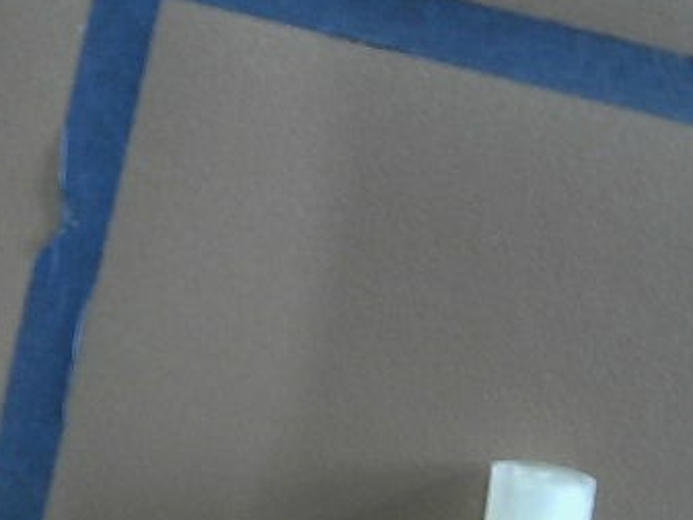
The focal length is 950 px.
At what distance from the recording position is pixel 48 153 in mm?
150

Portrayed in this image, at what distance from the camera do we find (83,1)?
15.0 cm

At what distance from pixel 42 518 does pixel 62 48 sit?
7.3 cm

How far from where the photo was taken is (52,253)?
0.491 ft

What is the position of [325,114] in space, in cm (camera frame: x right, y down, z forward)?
(-0.3, -2.3, 15.0)

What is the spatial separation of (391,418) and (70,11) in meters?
0.080

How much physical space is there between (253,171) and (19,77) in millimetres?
38

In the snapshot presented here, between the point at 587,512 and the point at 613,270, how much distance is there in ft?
0.125

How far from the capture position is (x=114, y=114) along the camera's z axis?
0.491ft

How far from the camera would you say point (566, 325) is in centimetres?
14.9

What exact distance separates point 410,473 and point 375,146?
52 millimetres

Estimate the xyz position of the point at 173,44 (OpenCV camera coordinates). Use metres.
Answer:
(-0.026, -0.033, 0.150)

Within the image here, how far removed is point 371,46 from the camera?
0.491 feet

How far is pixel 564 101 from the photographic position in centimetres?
14.9

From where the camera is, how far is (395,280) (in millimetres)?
149

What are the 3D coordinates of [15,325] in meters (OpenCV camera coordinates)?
(-0.051, 0.010, 0.150)

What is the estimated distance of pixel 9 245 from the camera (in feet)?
0.491
